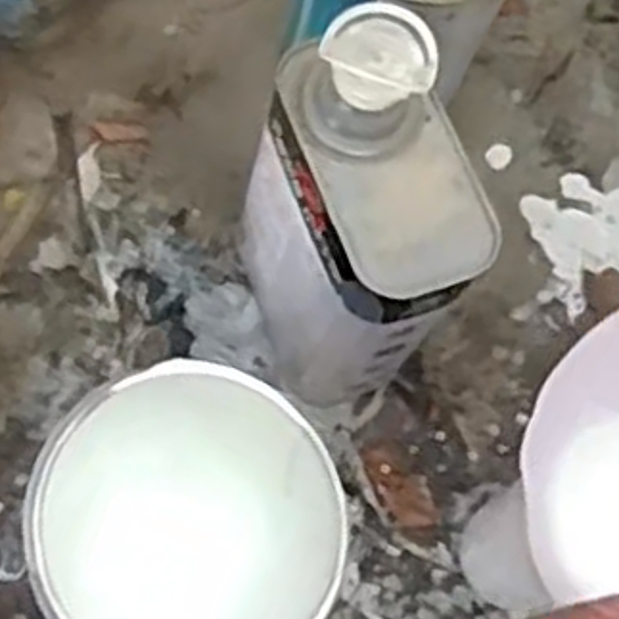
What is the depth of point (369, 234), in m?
0.521
